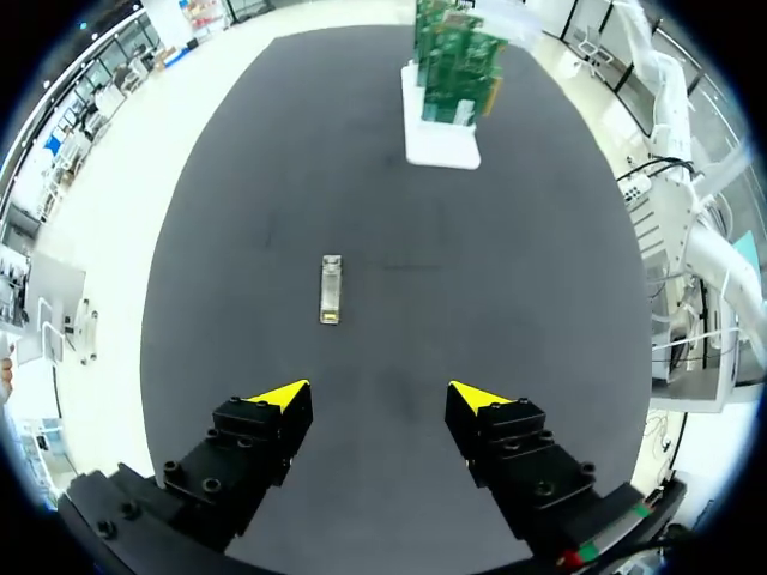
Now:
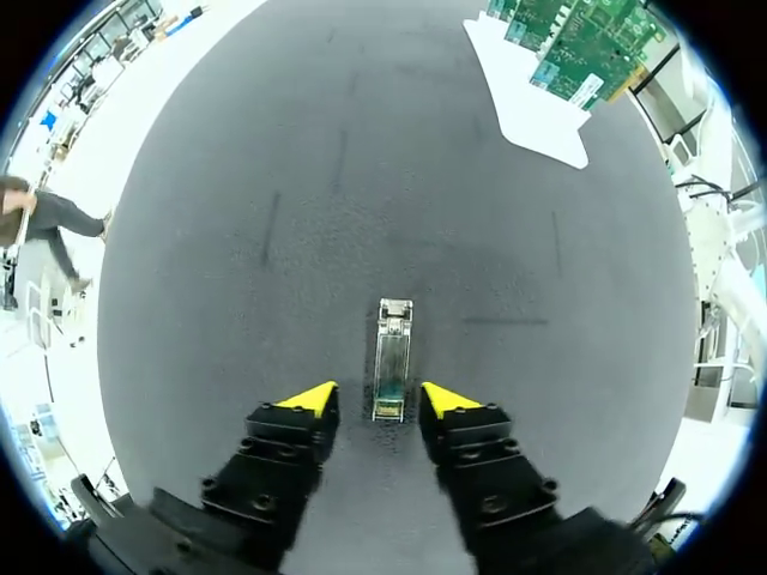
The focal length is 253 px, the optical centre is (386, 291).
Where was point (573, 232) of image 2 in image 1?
[459, 213]
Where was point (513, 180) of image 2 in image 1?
[412, 187]
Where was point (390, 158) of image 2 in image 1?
[336, 186]
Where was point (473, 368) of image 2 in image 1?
[381, 294]
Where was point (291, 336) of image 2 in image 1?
[282, 280]
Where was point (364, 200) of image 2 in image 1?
[321, 210]
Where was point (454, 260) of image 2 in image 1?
[368, 236]
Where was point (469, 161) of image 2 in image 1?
[382, 181]
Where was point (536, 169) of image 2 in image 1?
[432, 177]
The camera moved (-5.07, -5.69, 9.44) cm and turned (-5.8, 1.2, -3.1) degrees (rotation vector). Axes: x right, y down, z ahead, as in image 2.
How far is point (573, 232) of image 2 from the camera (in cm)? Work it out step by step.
Match in image 1: (459, 213)
Lens distortion: too large to triangulate
Depth by eye ~ 12.8 cm
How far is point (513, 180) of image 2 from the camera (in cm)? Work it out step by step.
Match in image 1: (412, 187)
Lens distortion: too large to triangulate
Depth by eye ~ 13.0 cm
